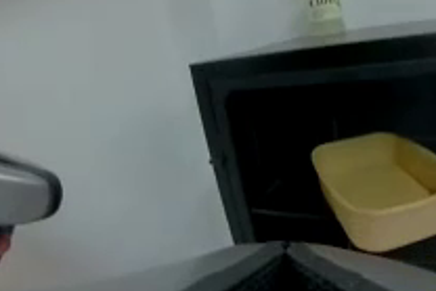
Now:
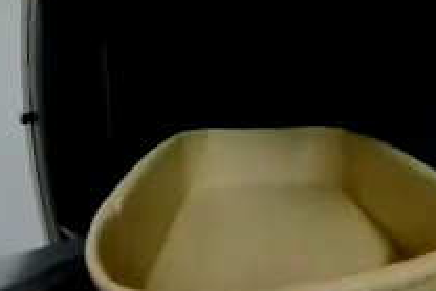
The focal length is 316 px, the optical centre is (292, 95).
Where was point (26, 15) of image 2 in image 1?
[208, 111]
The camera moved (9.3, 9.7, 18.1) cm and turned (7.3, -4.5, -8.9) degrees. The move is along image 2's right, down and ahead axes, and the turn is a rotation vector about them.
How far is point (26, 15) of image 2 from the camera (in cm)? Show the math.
In image 1: (208, 111)
Lens distortion: too large to triangulate
Depth ≈ 15.6 cm
